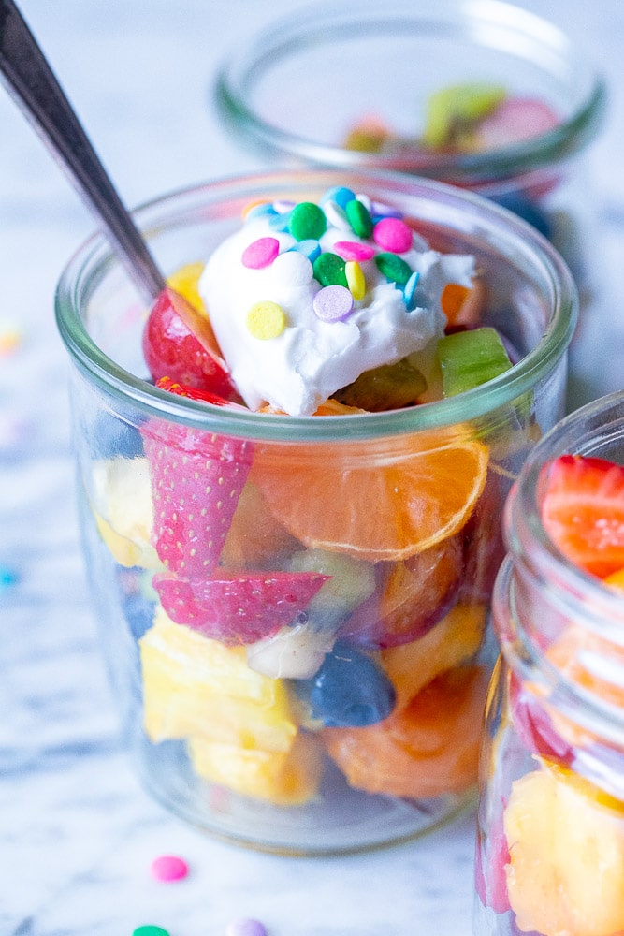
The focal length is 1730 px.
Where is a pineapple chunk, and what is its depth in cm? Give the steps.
Position in the image: (210, 691)
Endpoints: (141, 651), (293, 739)
Apparent size = sqrt((293 - 141)^2 + (739 - 651)^2) = 176 px
Real size ≈ 3.2 cm
Depth = focal length * real size / apparent size = 1730 * 3.2 / 176 = 31.5 cm
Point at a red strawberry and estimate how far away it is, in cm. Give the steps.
Position in the image: (194, 489)
Endpoints: (194, 390), (194, 576)
Apparent size = 576 - 390 = 186 px
Real size ≈ 3.2 cm
Depth = focal length * real size / apparent size = 1730 * 3.2 / 186 = 29.8 cm
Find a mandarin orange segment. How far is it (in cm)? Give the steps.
Position in the image: (372, 493)
Endpoints: (264, 495), (481, 489)
Apparent size = sqrt((481 - 264)^2 + (495 - 489)^2) = 217 px
Real size ≈ 3.6 cm
Depth = focal length * real size / apparent size = 1730 * 3.6 / 217 = 28.7 cm
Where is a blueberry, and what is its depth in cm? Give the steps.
Position in the image: (347, 690)
Endpoints: (294, 683), (394, 695)
Apparent size = sqrt((394 - 294)^2 + (695 - 683)^2) = 101 px
Real size ≈ 1.8 cm
Depth = focal length * real size / apparent size = 1730 * 1.8 / 101 = 30.8 cm
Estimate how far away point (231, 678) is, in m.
0.307
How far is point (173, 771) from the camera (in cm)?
33.7
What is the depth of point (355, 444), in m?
0.284
